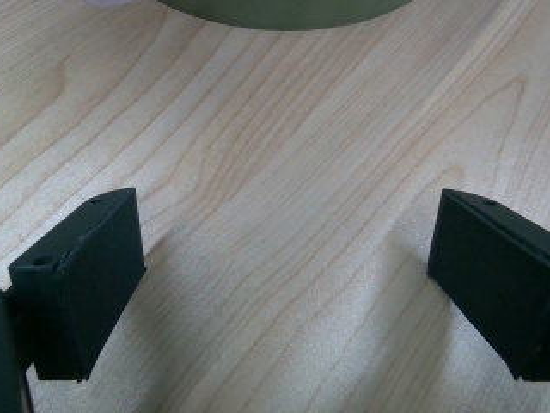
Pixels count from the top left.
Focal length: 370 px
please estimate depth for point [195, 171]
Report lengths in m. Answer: 0.115 meters.
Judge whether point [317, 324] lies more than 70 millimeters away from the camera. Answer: Yep.
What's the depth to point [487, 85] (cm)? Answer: 13.6 centimeters.
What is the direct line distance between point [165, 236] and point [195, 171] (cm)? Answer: 2.3 centimeters.
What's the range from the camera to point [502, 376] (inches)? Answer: 3.7 inches.
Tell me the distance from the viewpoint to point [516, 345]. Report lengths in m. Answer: 0.069 meters.
